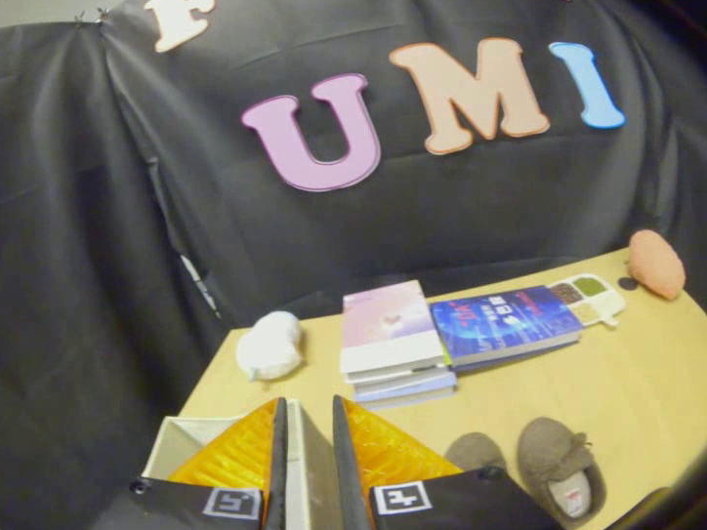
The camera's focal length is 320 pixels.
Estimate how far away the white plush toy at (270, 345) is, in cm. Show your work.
Physical size: about 12.1 cm
Opposite edges: (237, 347), (298, 345)
Size in pixels = sqrt((298 - 237)^2 + (347 - 345)^2) = 61 px
Depth = focal length * physical size / size in pixels = 320 * 12.1 / 61 = 63.5 cm
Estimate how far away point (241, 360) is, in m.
0.594
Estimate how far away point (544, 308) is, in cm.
48.9
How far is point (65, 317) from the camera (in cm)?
52.6
